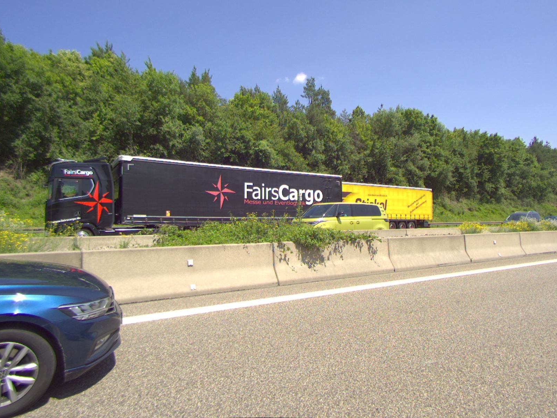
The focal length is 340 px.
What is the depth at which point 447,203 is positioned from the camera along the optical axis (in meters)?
56.9

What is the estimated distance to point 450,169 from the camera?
2533 inches

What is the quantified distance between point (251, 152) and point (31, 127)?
20634mm

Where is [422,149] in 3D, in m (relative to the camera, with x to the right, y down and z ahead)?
(23.92, -9.58, 58.18)

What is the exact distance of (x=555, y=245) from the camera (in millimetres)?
14247

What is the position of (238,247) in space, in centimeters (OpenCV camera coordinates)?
(-78, 73, 666)

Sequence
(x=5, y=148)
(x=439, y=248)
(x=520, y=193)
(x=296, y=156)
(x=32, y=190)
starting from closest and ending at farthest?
(x=439, y=248)
(x=32, y=190)
(x=5, y=148)
(x=296, y=156)
(x=520, y=193)

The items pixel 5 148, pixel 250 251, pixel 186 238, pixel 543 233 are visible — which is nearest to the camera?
pixel 250 251

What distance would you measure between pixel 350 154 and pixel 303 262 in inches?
1661

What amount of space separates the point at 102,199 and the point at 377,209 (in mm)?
12196

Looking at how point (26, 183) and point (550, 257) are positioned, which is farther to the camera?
point (26, 183)

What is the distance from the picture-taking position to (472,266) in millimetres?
9422

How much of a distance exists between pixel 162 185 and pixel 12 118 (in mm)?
24642

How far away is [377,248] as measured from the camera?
879 cm

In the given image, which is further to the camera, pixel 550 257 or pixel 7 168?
pixel 7 168

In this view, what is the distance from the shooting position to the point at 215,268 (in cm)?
632

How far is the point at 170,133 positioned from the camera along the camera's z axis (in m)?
34.2

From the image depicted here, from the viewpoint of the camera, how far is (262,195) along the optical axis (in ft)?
64.3

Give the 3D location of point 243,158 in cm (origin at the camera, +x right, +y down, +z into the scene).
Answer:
(-414, -562, 3971)

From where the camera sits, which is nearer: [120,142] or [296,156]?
[120,142]

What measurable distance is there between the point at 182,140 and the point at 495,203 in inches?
2428

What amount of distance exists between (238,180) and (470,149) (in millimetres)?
60131

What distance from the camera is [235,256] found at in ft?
21.7
